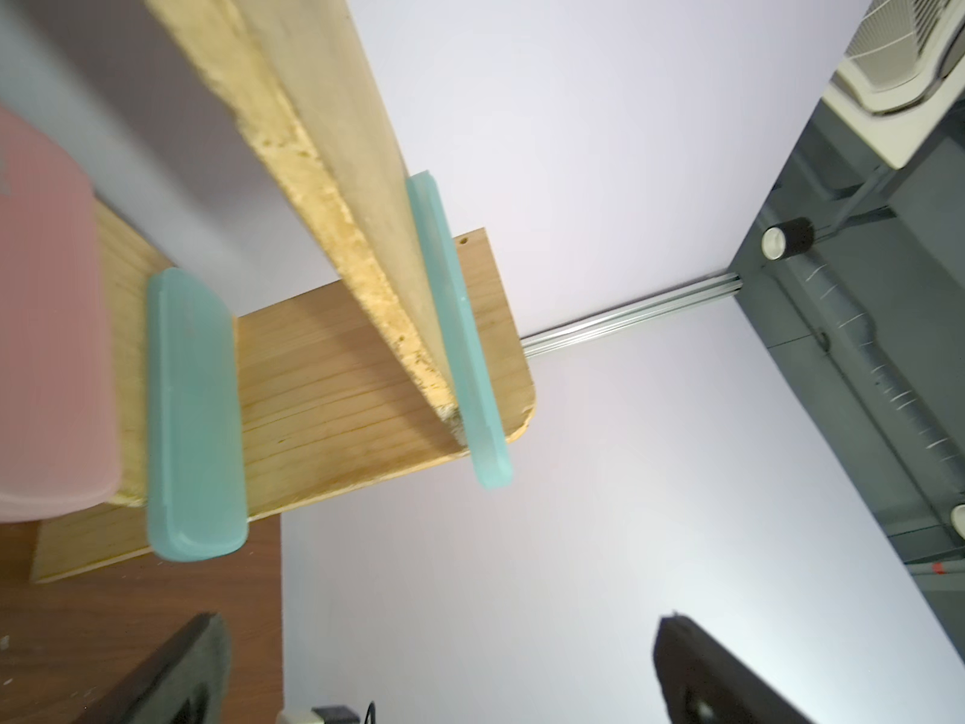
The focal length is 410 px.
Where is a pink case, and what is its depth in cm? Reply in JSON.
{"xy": [21, 426], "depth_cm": 19.5}
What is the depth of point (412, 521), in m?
0.730
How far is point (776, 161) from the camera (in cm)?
58.1
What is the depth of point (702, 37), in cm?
42.1
